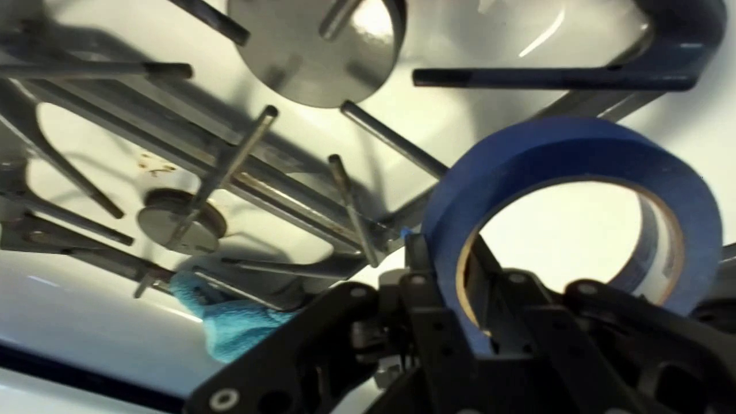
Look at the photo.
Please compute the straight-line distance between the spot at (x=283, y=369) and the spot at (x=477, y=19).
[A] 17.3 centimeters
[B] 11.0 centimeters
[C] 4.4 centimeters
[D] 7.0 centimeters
A
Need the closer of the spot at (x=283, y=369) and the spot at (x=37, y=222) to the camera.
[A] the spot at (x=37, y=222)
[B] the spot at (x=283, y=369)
B
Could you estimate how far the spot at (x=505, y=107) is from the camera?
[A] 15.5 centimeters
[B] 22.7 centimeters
B
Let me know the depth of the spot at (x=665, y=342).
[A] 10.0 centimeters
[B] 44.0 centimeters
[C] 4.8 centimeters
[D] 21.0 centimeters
A
